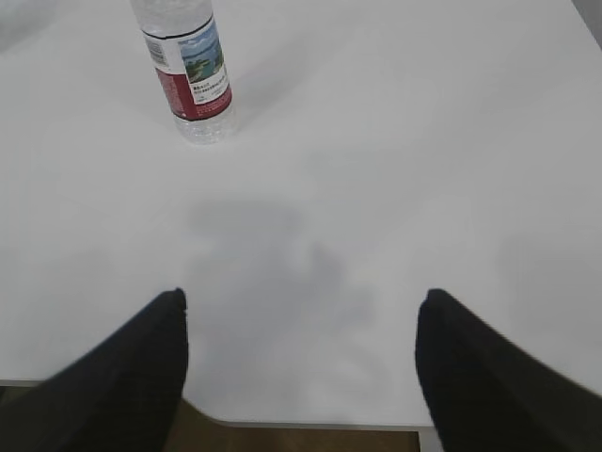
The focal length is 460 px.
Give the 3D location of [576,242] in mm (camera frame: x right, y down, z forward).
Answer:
(220, 27, 376)

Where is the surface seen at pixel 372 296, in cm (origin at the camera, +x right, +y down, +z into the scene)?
(5.4, 6.7, 35.6)

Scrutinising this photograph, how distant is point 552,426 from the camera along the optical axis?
0.214ft

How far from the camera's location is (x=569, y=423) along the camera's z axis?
0.216 feet

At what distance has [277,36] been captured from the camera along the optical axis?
1.916 ft

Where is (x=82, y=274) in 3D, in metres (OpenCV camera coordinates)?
(-0.182, 0.054, 0.384)

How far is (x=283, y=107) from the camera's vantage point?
0.502 m

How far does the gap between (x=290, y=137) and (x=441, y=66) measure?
20.0 cm

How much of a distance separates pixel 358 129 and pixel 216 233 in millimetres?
182

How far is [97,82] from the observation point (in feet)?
1.779

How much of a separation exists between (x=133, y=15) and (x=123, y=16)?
0.012 meters

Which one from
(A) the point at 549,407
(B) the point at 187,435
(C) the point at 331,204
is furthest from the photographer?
(C) the point at 331,204

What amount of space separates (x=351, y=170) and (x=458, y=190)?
0.098 m

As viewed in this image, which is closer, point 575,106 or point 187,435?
point 187,435

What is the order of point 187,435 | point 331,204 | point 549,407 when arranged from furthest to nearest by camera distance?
point 331,204 > point 187,435 > point 549,407

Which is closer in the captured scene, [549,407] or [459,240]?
[549,407]

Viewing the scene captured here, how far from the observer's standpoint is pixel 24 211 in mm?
430

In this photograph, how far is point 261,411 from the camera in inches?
12.20

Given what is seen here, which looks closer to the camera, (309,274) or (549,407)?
(549,407)

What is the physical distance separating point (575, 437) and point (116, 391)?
0.069 m

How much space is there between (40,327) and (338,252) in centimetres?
23.8

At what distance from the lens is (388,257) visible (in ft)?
1.235

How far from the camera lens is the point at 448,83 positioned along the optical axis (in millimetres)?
509
